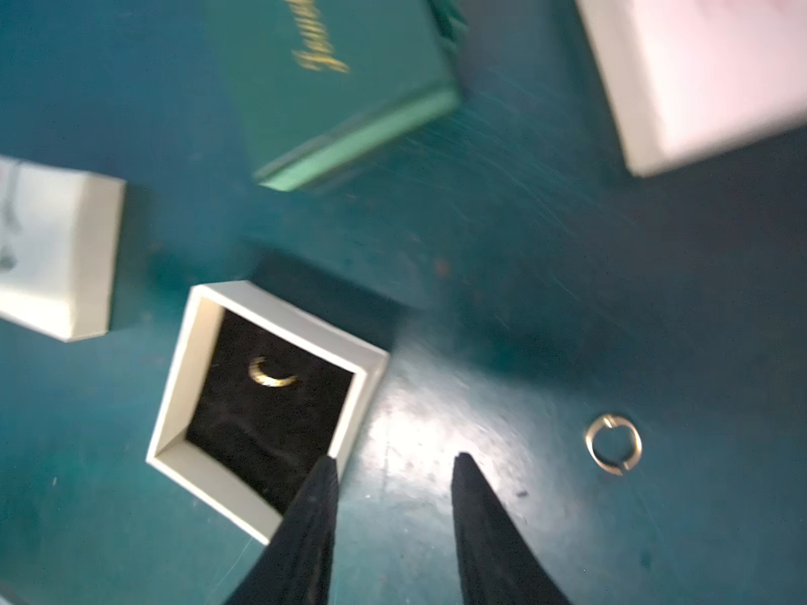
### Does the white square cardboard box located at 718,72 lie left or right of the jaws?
right

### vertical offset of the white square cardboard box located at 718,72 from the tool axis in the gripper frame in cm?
9.7 up

